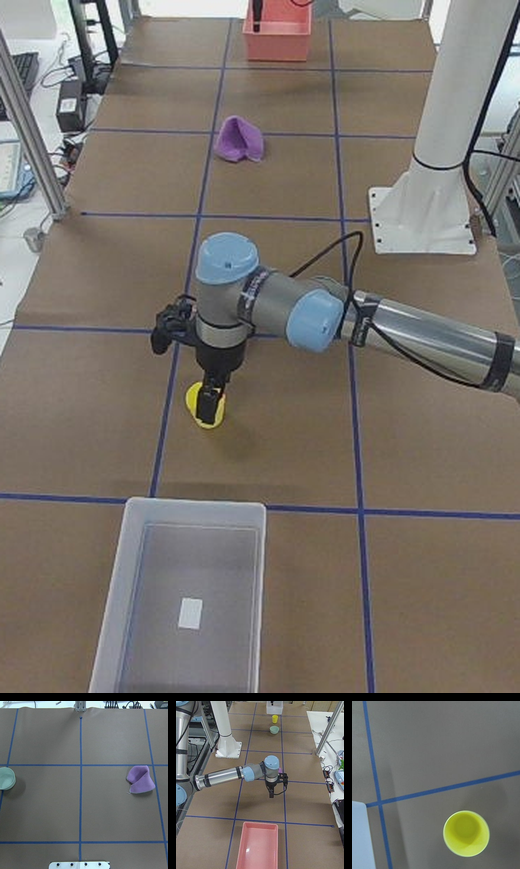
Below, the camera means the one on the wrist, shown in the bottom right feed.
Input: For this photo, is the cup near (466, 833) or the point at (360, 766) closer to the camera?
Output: The cup near (466, 833).
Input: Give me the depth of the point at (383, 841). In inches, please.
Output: 14.8 inches.
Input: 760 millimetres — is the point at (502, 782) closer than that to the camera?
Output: Yes.
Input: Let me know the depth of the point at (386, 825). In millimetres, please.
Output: 376 millimetres.
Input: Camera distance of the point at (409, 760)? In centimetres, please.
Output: 37.7 centimetres.
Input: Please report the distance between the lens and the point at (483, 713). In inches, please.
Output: 13.9 inches.
